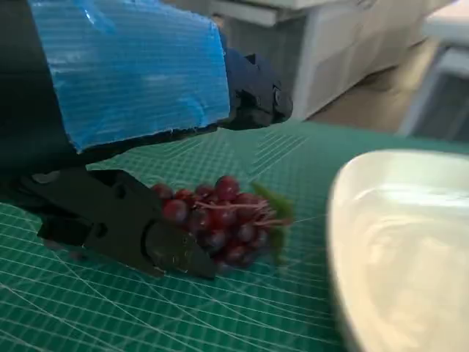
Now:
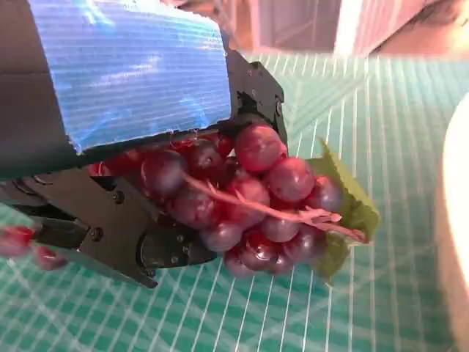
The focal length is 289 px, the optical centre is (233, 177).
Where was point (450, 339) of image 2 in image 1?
[336, 293]
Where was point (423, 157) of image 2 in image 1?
hidden
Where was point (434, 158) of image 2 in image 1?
hidden
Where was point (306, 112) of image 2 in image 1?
[264, 159]
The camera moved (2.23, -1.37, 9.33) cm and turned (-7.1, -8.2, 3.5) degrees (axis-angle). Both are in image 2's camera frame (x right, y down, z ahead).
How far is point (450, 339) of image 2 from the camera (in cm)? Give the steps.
Match in image 1: (336, 293)
Lens distortion: small
With the camera's turn undone = (336, 293) rotated by (7.1, 8.2, -3.5) degrees = (386, 251)
Disparity in y = 251 - 339 = -88 px
Pixels from centre = 251 - 177 = 74 px
Depth = (focal length * move down - pixels from centre * move ahead) / disparity = (289 * (-1.37) - 74 * 9.33) / (-88) = (-395.93 - 690.42) / (-88) = -1086.35 / (-88) = 12.3 cm
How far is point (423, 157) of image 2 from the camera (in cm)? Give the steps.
Match in image 1: hidden, so can't triangulate
Depth ~ 20.0 cm
